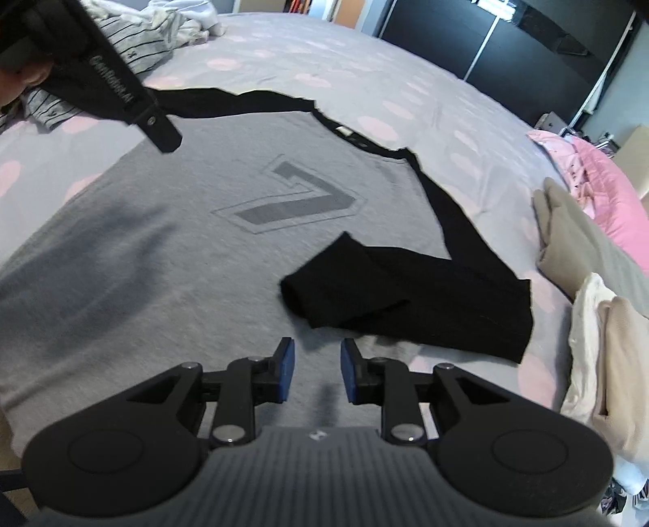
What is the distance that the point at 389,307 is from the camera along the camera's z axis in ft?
0.725

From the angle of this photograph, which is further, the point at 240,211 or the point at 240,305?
the point at 240,211

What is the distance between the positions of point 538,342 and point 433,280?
0.573ft

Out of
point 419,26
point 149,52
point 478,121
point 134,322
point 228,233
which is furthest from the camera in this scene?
point 419,26

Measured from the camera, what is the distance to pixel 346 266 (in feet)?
0.784

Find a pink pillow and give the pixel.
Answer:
[600, 182]

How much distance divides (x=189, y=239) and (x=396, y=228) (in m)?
0.199

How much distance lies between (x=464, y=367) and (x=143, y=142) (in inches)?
15.30

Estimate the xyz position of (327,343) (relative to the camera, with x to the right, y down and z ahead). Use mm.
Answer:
(4, 49, 209)

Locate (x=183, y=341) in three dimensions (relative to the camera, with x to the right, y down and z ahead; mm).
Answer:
(-87, 43, 174)

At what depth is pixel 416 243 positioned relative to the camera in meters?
0.298

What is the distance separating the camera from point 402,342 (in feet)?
0.736

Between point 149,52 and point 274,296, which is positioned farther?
point 149,52

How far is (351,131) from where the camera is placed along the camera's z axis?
0.401 m

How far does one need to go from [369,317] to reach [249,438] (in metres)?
0.171

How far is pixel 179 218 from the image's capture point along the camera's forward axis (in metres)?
0.231

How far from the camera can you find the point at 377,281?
0.762 feet

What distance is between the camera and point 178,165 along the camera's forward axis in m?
0.264
